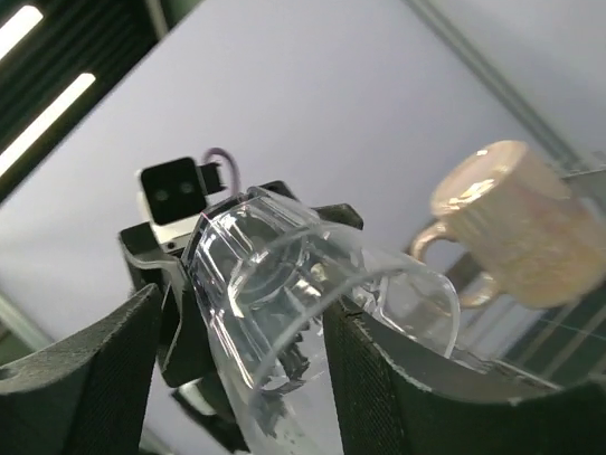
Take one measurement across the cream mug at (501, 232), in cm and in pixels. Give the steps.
True size ≈ 13.1 cm
Edge pixels: (447, 176), (568, 301)
Size in the image = √((568 - 447)² + (301 - 176)²) = 174 px
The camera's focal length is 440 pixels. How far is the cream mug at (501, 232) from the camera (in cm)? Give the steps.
Distance = focal length · true size / size in the image = 440 · 13.1 / 174 = 33.1 cm
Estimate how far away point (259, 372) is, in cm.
12.9
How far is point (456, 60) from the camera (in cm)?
88.3
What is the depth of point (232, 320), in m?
0.144
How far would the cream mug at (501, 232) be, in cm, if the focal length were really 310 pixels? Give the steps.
Distance = focal length · true size / size in the image = 310 · 13.1 / 174 = 23.3 cm
